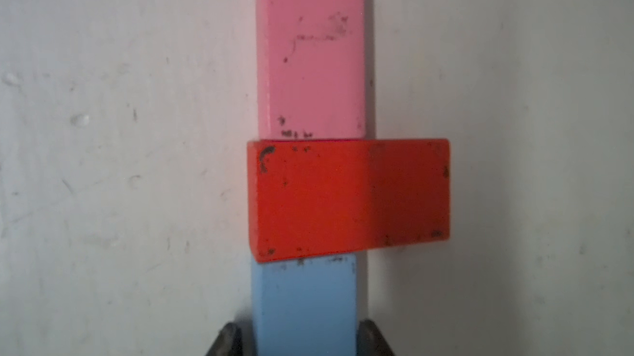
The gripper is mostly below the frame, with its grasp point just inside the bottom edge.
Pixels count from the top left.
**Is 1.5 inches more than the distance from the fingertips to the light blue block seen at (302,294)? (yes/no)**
yes

